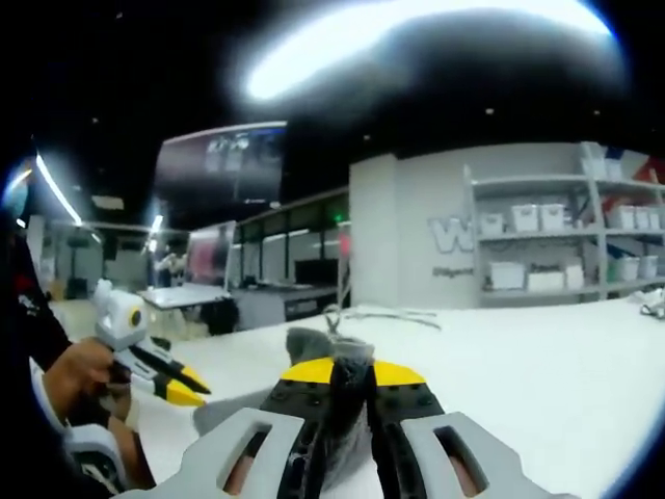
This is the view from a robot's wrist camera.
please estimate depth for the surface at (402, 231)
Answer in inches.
114.0 in
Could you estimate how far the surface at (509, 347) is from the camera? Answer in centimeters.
41.7 cm
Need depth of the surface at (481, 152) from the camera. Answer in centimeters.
229.0 cm
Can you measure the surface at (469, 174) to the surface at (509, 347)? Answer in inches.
78.3 in
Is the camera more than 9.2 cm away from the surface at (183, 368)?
yes
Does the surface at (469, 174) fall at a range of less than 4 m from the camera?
yes
